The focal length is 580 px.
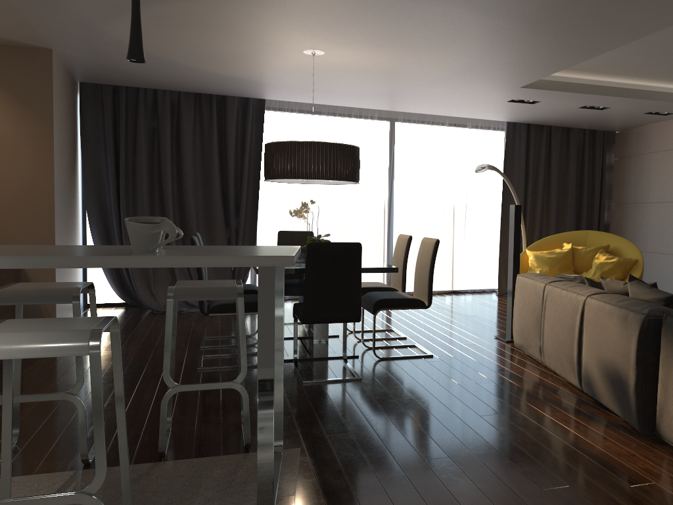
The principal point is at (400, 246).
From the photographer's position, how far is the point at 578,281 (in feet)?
18.0

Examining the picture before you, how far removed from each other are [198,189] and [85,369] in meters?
3.24

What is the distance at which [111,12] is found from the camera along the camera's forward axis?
13.0 ft

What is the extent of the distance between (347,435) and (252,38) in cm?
311

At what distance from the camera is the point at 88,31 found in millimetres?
4395

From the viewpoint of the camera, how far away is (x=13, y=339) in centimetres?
163

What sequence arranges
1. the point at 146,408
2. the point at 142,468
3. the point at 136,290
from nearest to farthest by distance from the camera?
1. the point at 142,468
2. the point at 146,408
3. the point at 136,290

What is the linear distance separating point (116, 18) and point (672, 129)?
22.0 feet

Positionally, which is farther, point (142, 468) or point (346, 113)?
point (346, 113)

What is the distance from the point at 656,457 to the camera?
2821mm

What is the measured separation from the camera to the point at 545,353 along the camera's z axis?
434 cm

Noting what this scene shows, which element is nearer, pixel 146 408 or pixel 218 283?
pixel 218 283

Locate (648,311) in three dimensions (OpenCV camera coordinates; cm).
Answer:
(132, 34, 308)

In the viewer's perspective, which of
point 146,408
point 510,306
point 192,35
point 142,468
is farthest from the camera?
point 510,306

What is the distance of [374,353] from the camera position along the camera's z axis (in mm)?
4594

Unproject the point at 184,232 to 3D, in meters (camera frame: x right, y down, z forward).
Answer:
(-2.57, -0.17, 6.90)

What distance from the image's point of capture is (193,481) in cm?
247

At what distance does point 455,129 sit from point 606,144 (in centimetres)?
245

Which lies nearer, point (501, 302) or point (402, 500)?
point (402, 500)

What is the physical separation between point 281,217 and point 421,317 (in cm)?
236

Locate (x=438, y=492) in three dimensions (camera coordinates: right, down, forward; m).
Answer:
(0.16, 1.03, 2.43)

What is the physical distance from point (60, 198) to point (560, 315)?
4.50m

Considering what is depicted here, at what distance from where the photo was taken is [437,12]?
12.6 feet
